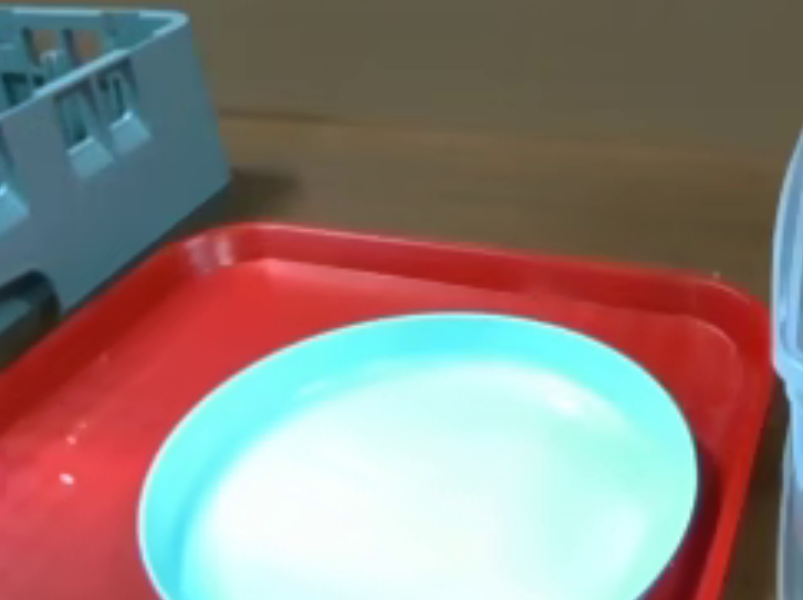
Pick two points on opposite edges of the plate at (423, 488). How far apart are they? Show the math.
Actual size ≈ 18.0 cm
Edge pixels: (141, 512), (691, 512)
Apparent size = 691 - 141 = 550 px
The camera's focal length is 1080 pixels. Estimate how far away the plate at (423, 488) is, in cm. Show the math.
Distance = focal length * actual size / apparent size = 1080 * 18.0 / 550 = 35.3 cm
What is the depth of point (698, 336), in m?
0.451
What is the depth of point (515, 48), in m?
0.647
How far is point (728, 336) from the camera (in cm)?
45.0
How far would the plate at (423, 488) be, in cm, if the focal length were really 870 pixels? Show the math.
Distance = focal length * actual size / apparent size = 870 * 18.0 / 550 = 28.5 cm
